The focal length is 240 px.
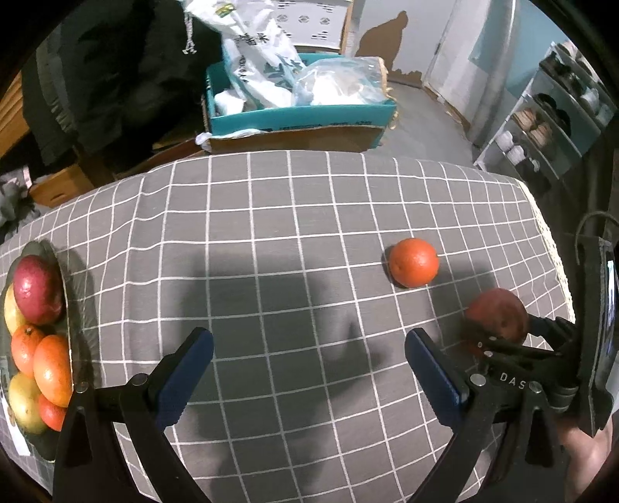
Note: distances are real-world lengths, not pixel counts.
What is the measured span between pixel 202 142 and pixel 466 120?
5.371 ft

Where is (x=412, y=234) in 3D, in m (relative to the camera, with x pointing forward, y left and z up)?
(0.236, -0.112, 0.028)

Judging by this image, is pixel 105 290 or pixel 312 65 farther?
pixel 312 65

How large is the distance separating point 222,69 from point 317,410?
59.8cm

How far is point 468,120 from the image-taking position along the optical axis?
3.602 ft

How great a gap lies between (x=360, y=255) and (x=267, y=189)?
0.109 metres

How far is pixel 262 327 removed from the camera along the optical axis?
0.577ft

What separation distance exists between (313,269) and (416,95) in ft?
5.494

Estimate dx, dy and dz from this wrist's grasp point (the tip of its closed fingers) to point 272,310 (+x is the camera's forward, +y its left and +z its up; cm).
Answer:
(5.3, 2.7, -0.5)

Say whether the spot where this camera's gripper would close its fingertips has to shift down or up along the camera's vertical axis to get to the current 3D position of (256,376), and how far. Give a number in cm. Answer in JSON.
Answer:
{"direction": "down", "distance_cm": 5.1}

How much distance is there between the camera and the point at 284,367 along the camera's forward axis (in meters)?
0.167

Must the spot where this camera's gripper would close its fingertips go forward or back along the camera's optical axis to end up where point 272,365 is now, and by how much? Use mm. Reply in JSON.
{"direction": "forward", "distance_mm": 35}

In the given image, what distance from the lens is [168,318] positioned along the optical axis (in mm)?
154

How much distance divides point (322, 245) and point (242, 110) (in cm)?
33.1

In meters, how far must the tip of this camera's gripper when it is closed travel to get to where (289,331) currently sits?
0.055

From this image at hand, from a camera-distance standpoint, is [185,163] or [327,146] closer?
[185,163]

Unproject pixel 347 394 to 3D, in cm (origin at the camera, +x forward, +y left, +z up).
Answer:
(16.6, -3.1, -10.7)

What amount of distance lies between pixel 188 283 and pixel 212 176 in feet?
0.357

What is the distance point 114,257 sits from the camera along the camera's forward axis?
16.9 cm

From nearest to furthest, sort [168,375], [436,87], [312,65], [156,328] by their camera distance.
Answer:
[168,375] < [156,328] < [312,65] < [436,87]

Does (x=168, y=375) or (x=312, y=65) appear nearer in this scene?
(x=168, y=375)

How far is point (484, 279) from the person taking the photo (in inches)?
9.07

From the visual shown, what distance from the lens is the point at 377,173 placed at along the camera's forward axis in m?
0.240

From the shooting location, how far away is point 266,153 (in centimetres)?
22.2

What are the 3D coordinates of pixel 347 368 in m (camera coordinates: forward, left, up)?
(0.176, -0.032, -0.087)

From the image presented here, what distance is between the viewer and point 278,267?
0.651ft

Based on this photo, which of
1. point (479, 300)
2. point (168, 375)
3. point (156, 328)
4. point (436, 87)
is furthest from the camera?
point (436, 87)
